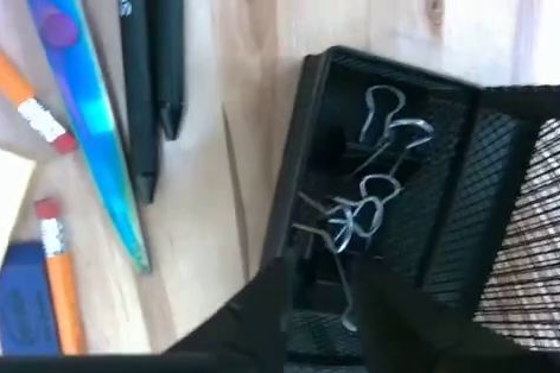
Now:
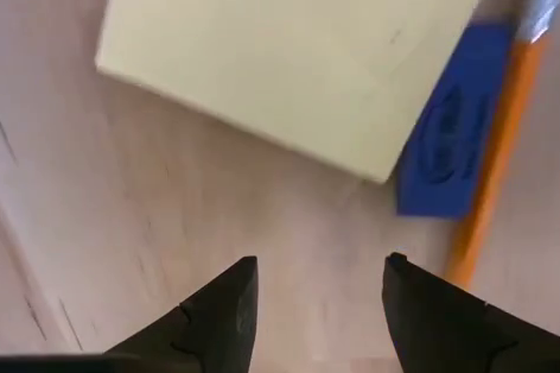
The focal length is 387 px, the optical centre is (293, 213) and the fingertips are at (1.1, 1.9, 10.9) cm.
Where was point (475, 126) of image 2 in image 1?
[39, 308]
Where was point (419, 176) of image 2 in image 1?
[13, 342]
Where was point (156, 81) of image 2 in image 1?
out of view
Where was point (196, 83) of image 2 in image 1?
out of view
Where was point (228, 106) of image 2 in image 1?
out of view
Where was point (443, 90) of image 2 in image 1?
[8, 292]
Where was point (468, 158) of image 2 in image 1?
[43, 328]
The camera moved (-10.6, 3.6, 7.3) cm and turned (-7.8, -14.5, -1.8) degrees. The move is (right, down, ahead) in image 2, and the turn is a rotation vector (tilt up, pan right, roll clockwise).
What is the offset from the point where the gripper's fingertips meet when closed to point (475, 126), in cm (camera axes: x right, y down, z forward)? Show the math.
Match in image 1: (39, 308)
Lens distortion: small
Corrected for the turn = (39, 308) rotated by (7.8, 14.5, 1.8) degrees = (163, 240)
Parallax in x = 163 - 475 = -312 px
Pixels from centre = 163 - 293 = -130 px
Depth = (focal length * move right - pixels from centre * move ahead) / parallax = (387 * (-10.6) - (-130) * 7.3) / (-312) = (-4102.2 - (-949)) / (-312) = -3153.2 / (-312) = 10.1 cm
Right of the camera = (x - centre x) * depth / focal length = (475 - 293) * 10.1 / 387 = 4.7 cm
Down from the camera = (y - centre y) * depth / focal length = (126 - 213) * 10.1 / 387 = -2.3 cm
Offset = (right, down, depth) - fingertips = (4.7, -2.3, 10.1) - (1.1, 1.9, 10.9) = (3.6, -4.2, -0.8) cm
Between the fingers? no
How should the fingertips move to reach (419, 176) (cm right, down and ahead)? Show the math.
Match in image 1: (13, 342)
Lens distortion: small
Corrected for the turn = (13, 342) rotated by (7.8, 14.5, 1.8) degrees = (145, 267)
Parallax in x = 145 - 419 = -274 px
Pixels from centre = 145 - 293 = -148 px
Depth = (focal length * move right - pixels from centre * move ahead) / parallax = (387 * (-10.6) - (-148) * 7.3) / (-274) = (-4102.2 - (-1080.4)) / (-274) = -3021.8 / (-274) = 11.0 cm
Right of the camera = (x - centre x) * depth / focal length = (419 - 293) * 11.0 / 387 = 3.6 cm
Down from the camera = (y - centre y) * depth / focal length = (176 - 213) * 11.0 / 387 = -1.1 cm
Offset = (right, down, depth) - fingertips = (3.6, -1.1, 11.0) - (1.1, 1.9, 10.9) = (2.5, -3.0, 0.1) cm
Between the fingers? no
